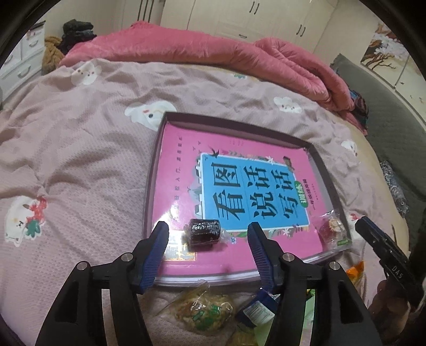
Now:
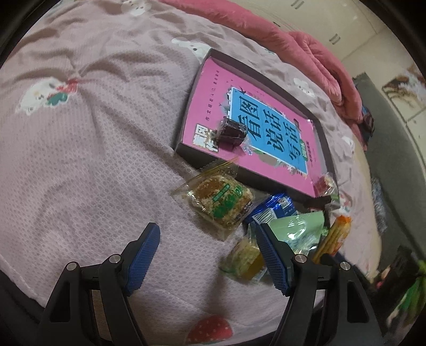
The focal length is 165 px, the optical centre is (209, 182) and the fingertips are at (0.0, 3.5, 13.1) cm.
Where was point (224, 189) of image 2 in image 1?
[200, 314]
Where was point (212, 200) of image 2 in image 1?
[192, 319]
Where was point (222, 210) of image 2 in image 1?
[204, 326]
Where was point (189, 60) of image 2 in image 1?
[142, 141]
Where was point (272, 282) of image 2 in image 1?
out of view
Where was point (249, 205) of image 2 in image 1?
[231, 316]
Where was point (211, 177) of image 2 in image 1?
[185, 301]
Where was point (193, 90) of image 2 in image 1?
[153, 185]
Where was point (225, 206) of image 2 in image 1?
[205, 324]
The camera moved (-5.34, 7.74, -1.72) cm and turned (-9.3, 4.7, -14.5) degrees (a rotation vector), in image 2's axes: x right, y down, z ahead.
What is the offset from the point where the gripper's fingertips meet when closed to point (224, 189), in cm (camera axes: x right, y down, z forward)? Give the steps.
In image 1: (200, 314)
Lens distortion: too large to triangulate
Estimated depth ≈ 13.7 cm
Right of the camera = (x - centre x) * depth / focal length = (224 - 209) * 13.7 / 165 = 1.2 cm
Down from the camera = (y - centre y) * depth / focal length = (189 - 182) * 13.7 / 165 = 0.6 cm
From the fingertips = (right, down, depth) - fingertips = (1.2, 0.6, 13.7) - (0.0, 3.5, 13.1) = (1.2, -2.9, 0.6) cm
Between the fingers? no
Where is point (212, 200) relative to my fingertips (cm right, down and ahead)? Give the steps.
In image 1: (192, 319)
Lens distortion: too large to triangulate
Estimated depth ≈ 13.8 cm
Right of the camera = (x - centre x) * depth / focal length = (212 - 209) * 13.8 / 165 = 0.3 cm
Down from the camera = (y - centre y) * depth / focal length = (200 - 182) * 13.8 / 165 = 1.5 cm
From the fingertips = (right, down, depth) - fingertips = (0.3, 1.5, 13.8) - (0.0, 3.5, 13.1) = (0.3, -2.0, 0.7) cm
Between the fingers? maybe
